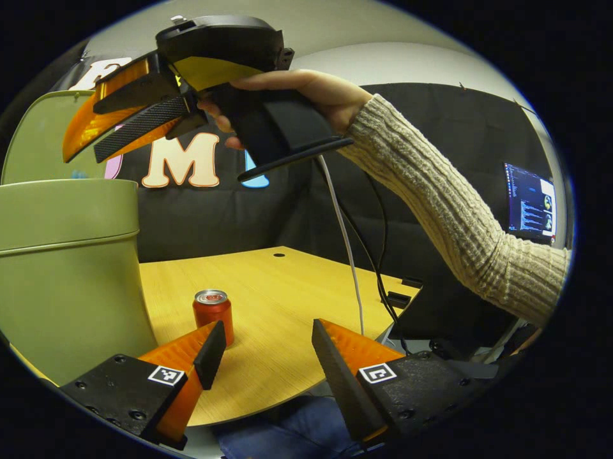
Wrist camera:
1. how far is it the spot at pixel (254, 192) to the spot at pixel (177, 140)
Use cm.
44.7 cm.
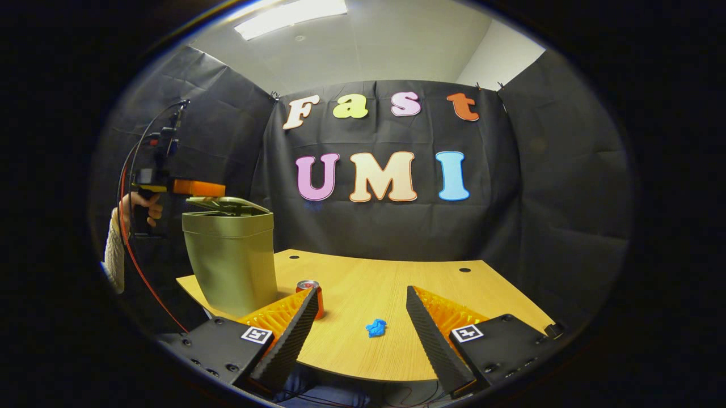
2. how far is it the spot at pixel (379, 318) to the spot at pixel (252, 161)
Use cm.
141.7 cm.
